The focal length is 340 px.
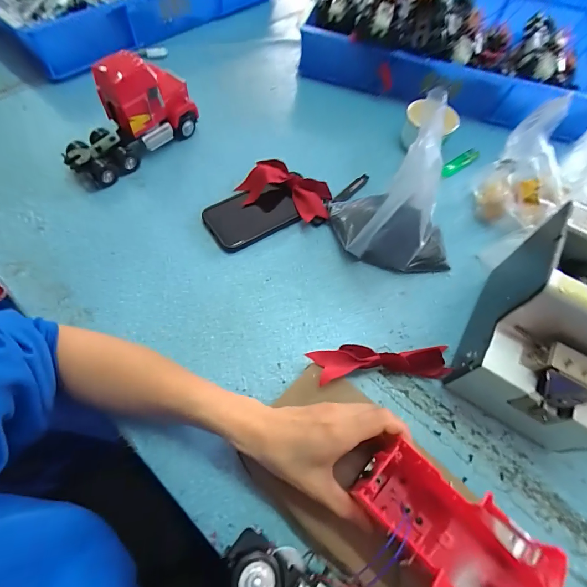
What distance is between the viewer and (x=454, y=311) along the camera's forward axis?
1.401ft

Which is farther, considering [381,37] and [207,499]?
[381,37]

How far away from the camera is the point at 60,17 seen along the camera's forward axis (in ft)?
1.74

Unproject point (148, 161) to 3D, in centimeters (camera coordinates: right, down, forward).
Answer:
(-21.3, -19.4, 49.3)

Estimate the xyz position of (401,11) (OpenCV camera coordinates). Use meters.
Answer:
(0.177, -0.461, 0.550)

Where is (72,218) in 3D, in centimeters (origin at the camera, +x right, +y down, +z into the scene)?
(-29.4, -10.0, 44.7)

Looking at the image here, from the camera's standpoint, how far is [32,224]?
0.43m

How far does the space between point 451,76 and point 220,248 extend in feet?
1.64

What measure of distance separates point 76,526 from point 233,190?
1.323 feet

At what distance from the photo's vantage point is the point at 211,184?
0.49m

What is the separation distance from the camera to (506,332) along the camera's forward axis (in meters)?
0.32

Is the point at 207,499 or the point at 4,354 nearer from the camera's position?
the point at 4,354

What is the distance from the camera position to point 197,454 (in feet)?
1.07

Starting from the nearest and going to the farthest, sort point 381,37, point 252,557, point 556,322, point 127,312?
point 252,557
point 556,322
point 127,312
point 381,37

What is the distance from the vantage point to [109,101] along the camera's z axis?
42.6cm

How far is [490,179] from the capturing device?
1.556 feet

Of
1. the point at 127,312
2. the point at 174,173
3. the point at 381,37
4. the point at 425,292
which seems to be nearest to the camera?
the point at 127,312

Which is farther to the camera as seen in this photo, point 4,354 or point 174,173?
point 174,173

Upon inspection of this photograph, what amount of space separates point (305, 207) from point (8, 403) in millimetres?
369

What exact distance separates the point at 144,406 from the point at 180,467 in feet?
0.24

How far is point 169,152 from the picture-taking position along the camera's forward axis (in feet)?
1.67

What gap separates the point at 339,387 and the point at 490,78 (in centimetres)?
58.3

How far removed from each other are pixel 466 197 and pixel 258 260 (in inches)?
13.51
